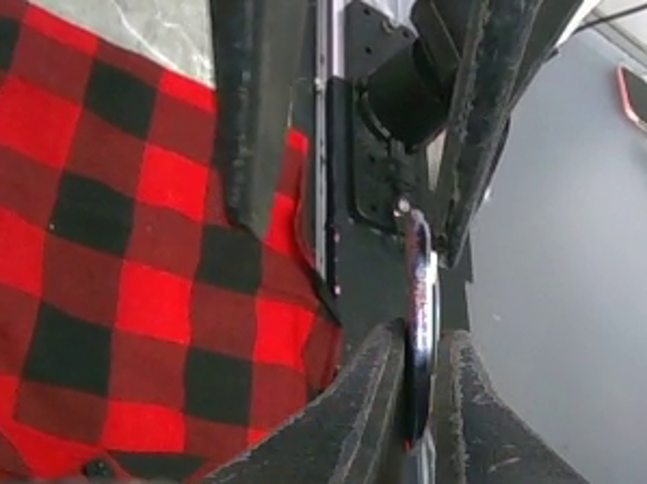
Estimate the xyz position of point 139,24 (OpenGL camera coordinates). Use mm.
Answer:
(-108, 131, -532)

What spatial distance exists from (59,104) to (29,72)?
21 millimetres

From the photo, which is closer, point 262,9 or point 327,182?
point 262,9

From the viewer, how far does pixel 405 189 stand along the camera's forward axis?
0.606 meters

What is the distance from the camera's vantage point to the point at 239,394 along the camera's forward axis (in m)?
0.460

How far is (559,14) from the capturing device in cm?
15.4

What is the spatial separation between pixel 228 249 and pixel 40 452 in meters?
0.155

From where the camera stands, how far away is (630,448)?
654mm

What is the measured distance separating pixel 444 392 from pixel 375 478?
0.027 m

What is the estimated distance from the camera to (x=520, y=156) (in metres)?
0.734

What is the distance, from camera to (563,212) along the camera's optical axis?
0.742 m

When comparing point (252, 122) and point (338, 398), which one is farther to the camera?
point (252, 122)

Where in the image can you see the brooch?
(414, 303)

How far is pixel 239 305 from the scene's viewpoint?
483mm

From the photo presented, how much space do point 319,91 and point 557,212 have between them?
0.258 m

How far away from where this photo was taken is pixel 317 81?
2.005 feet

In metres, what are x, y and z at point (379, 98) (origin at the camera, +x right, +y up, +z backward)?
(0.041, 0.102, -0.602)

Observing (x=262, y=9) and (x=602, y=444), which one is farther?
(x=602, y=444)
